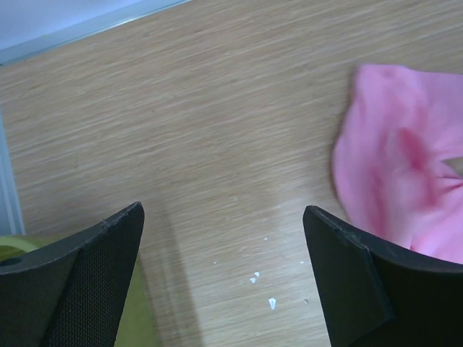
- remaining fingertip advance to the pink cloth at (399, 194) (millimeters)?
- I'd say 137 millimeters.
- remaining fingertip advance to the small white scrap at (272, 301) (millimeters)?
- I'd say 35 millimeters.
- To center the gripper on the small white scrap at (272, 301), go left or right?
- Pretty sure it's right.
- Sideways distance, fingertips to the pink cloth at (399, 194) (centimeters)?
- Looks like 22.9 centimeters to the right.
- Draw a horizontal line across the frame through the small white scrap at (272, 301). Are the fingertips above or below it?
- In the frame, the fingertips are above the small white scrap at (272, 301).
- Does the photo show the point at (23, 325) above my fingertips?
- No.
